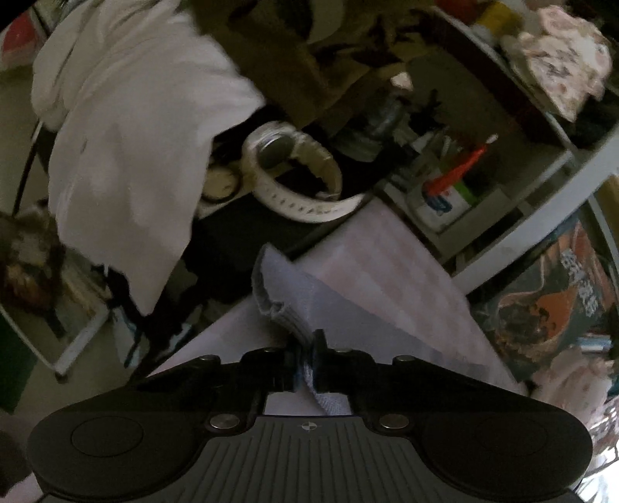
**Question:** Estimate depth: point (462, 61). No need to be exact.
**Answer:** 0.44 m.

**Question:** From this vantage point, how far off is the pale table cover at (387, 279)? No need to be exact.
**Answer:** 0.28 m.

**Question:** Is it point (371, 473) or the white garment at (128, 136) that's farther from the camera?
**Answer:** The white garment at (128, 136).

